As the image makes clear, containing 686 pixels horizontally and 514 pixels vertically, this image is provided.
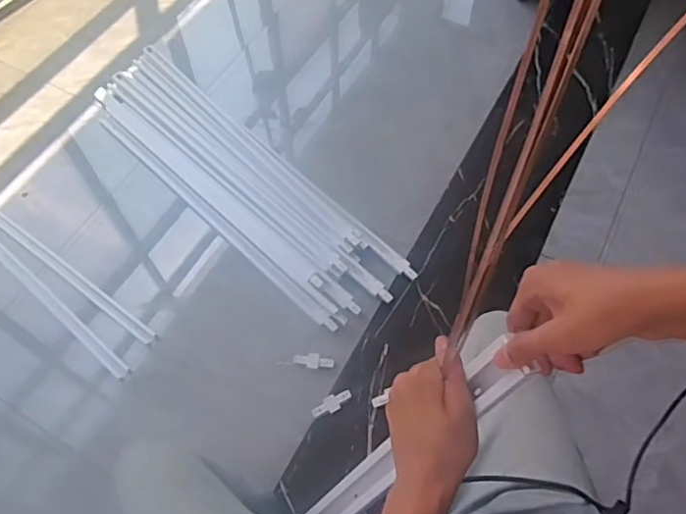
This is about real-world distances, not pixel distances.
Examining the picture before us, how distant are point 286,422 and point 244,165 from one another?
2.313ft

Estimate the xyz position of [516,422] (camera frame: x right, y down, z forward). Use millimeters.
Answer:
(190, 182, 626)

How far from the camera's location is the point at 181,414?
1.198 metres

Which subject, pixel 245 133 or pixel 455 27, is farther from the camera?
pixel 455 27

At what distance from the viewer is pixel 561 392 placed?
1.193 meters

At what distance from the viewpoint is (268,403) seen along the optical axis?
1205mm

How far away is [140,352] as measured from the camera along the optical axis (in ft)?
4.172

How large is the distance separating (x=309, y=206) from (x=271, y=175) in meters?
0.157

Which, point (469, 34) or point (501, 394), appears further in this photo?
point (469, 34)

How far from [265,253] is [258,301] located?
12.9cm

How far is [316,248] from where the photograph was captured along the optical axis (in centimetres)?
136.6

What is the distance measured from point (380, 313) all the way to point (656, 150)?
2.981 feet

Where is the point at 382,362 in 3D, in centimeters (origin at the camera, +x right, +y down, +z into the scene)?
(8.5, 23.2, 123.7)

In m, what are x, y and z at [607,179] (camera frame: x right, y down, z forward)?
(0.669, -0.195, 1.446)

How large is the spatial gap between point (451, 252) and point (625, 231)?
0.432 meters

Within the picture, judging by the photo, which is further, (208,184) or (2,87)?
(2,87)

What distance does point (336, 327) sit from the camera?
127.0 centimetres

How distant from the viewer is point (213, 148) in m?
1.556

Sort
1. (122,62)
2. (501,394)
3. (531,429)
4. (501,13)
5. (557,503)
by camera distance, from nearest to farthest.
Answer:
(501,394), (557,503), (531,429), (122,62), (501,13)

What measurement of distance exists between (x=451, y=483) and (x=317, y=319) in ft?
2.867

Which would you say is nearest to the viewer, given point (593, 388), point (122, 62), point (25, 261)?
point (593, 388)

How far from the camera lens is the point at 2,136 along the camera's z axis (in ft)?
5.154

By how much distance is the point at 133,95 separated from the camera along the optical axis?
1639mm
